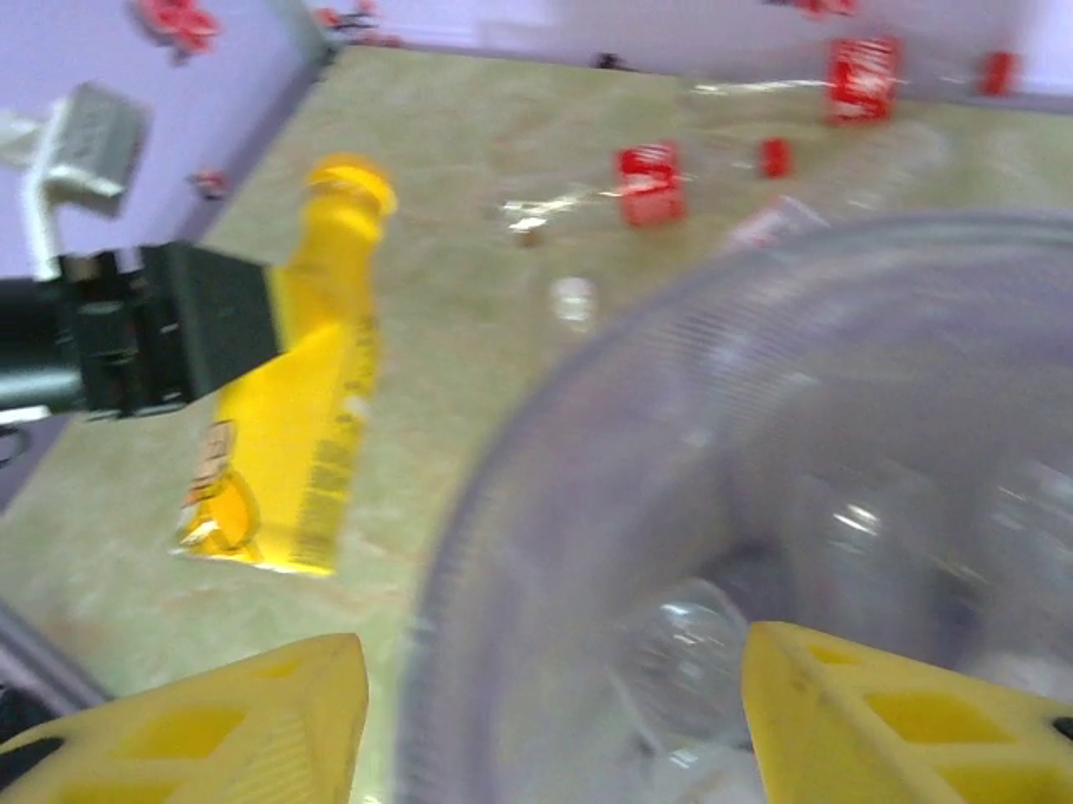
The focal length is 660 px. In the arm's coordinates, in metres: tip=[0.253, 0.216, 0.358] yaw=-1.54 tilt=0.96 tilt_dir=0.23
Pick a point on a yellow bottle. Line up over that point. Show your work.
Yellow bottle: at (270, 489)
Where the gripper would land: (691, 716)
Error right in the image ≈ -0.151 m
Error up in the image ≈ 0.086 m
Image right, in the arm's axes = (cos(yaw), sin(yaw)) = (cos(-1.54), sin(-1.54)) = (0.031, -1.000)
Image up, in the arm's axes = (-sin(yaw), cos(yaw)) = (1.000, 0.031)
Move = error right × image right + error up × image up = -0.151 × (0.031, -1.000) + 0.086 × (1.000, 0.031) = (0.081, 0.154) m
Target = tip + move = (0.253, 0.216) + (0.081, 0.154) = (0.334, 0.370) m
Length of the move = √(0.081² + 0.154²) = 0.174 m
Lined up to begin with (within 0.02 m)? 0.174 ≥ 0.02, so no
